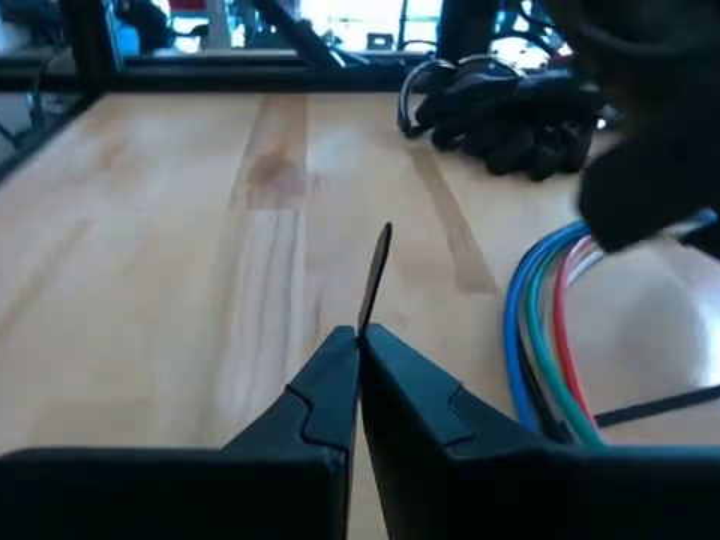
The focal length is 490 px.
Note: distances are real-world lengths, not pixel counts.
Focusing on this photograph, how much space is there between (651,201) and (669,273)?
143mm

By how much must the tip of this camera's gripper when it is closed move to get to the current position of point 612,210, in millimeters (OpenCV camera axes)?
(64, -35, 24)

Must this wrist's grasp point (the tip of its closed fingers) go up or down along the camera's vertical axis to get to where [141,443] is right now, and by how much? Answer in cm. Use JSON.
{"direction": "down", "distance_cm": 3.8}

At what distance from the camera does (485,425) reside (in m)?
0.064

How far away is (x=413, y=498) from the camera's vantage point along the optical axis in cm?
6.7

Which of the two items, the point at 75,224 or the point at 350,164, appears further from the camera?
the point at 350,164

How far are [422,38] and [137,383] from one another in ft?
1.488

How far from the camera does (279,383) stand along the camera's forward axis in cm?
17.9

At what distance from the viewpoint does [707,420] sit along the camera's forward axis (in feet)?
0.568

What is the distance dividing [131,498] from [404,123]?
0.377m

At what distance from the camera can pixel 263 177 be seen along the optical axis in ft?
1.043

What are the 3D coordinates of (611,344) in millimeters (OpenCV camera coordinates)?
(102, 30, 203)

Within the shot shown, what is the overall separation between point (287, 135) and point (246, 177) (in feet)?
0.258

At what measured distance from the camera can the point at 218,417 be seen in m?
0.165

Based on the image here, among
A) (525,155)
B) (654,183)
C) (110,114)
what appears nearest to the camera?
(654,183)

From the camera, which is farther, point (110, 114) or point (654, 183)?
point (110, 114)

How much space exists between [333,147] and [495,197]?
12.8 cm

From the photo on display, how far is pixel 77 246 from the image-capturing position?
244 mm

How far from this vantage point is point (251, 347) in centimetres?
19.3

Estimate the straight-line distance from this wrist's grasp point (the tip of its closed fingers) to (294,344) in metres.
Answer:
0.092

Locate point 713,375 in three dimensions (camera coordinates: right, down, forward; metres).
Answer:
(0.134, 0.040, 0.191)

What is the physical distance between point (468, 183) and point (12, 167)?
12.13 inches

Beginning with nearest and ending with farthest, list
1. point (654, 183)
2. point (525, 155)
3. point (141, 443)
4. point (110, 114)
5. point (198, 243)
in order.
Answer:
point (654, 183) < point (141, 443) < point (198, 243) < point (525, 155) < point (110, 114)

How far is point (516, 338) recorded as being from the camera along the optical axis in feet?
0.664

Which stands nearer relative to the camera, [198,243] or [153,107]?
[198,243]

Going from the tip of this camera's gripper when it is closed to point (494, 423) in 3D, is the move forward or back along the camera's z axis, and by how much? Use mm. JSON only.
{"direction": "back", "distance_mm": 45}

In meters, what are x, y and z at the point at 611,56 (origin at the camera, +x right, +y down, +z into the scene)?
(0.065, -0.055, 0.129)
